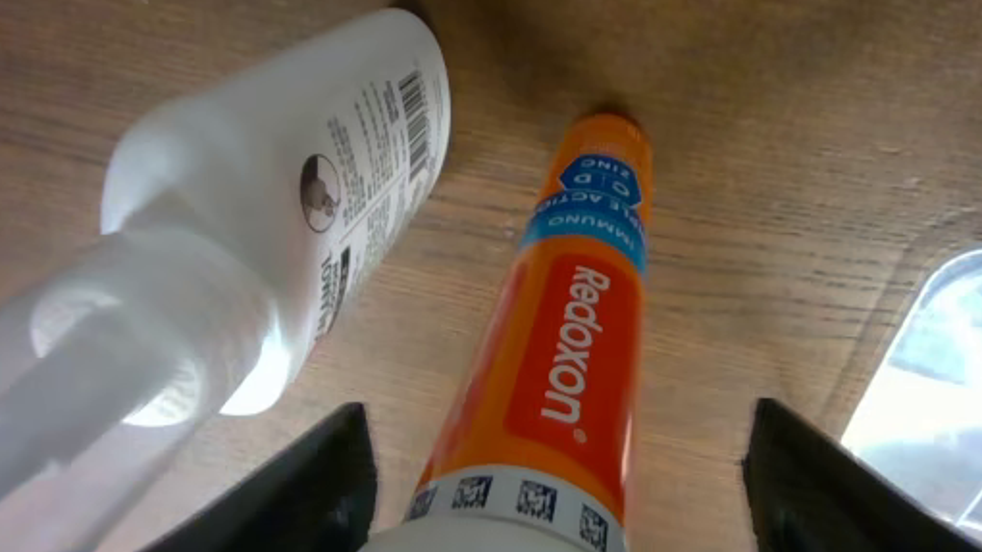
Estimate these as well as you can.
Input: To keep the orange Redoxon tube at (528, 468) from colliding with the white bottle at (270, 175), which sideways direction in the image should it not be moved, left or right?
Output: left
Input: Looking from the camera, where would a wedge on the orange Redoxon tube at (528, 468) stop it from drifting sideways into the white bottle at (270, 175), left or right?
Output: left
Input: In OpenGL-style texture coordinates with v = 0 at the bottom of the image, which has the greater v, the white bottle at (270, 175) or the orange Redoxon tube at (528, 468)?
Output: the white bottle
